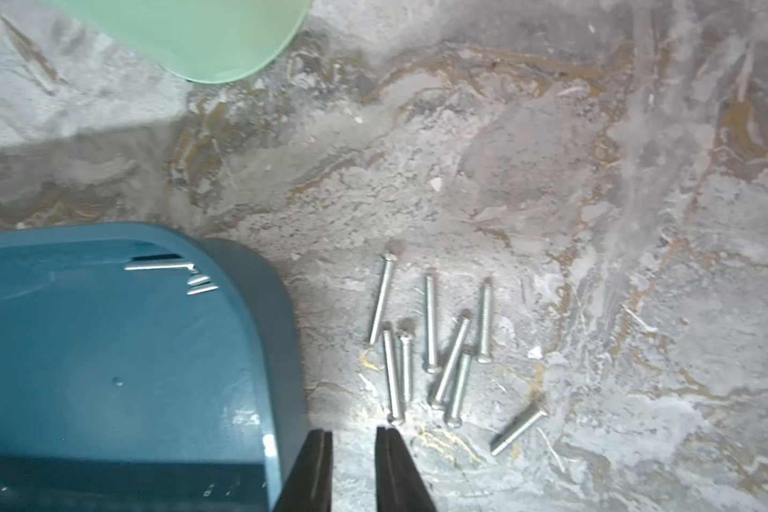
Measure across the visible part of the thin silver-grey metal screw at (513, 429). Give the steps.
Actual span ≈ 3.3 cm
Edges: (491, 449), (545, 403)
Span in the image = √((545 − 491)² + (449 − 403)²) = 71 px
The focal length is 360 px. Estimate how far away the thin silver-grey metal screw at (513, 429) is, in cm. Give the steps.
Depth = focal length × actual span ÷ span in the image = 360 × 3.3 ÷ 71 = 16.7 cm
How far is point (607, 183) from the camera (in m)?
0.157
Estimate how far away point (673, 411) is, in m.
0.160
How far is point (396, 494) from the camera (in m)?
0.069
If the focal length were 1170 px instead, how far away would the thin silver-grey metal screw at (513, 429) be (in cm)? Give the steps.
Depth = focal length × actual span ÷ span in the image = 1170 × 3.3 ÷ 71 = 54.4 cm
